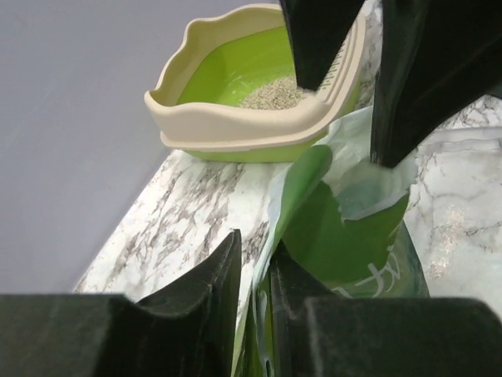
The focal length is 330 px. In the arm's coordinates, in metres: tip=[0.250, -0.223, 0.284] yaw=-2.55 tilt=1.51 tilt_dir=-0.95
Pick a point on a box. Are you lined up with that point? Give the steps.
Box: at (242, 126)
Spot straight below the gripper: (379, 351)
Gap right in the image ~ -0.111 m
Gap up in the image ~ 0.290 m
Image right, in the arm's axes = (cos(yaw), sin(yaw)) = (cos(-2.55), sin(-2.55)) = (-0.830, -0.558)
Image up, in the arm's axes = (-sin(yaw), cos(yaw)) = (0.558, -0.830)
Move = gap right * image right + gap up * image up = -0.111 * (-0.830, -0.558) + 0.290 * (0.558, -0.830) = (0.254, -0.179) m
Target = tip + move = (0.250, -0.223) + (0.254, -0.179) = (0.504, -0.402) m
Distance to move = sqrt(0.254**2 + (-0.179)**2) = 0.311 m
Lined up (within 0.02 m)? 0.311 >= 0.02, so no
